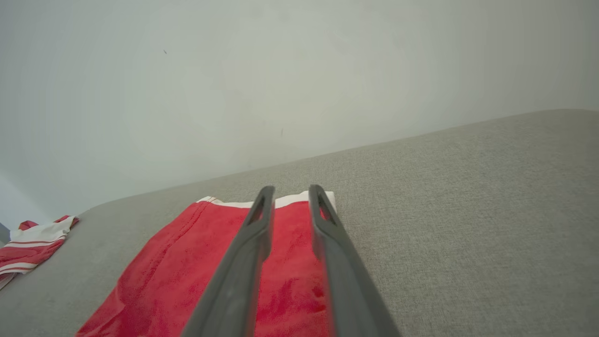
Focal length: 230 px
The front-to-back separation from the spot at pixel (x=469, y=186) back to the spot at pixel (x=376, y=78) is 245 millimetres.
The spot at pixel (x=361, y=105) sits 498 millimetres from the camera.
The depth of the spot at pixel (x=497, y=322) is 129 millimetres.
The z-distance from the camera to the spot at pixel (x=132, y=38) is 493 millimetres.
